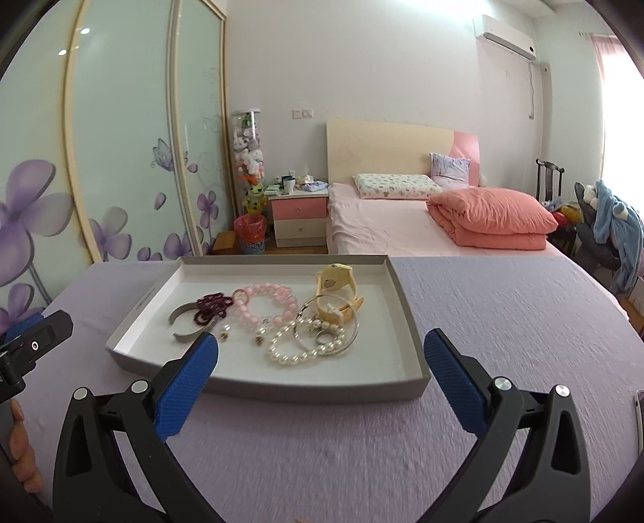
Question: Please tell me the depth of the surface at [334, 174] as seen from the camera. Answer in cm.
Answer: 205.9

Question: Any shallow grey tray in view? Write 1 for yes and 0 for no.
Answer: 1

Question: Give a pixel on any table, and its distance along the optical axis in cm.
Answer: [503, 306], 27.7 cm

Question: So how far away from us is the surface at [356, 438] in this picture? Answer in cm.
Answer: 15.7

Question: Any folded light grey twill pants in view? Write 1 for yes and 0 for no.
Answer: 0

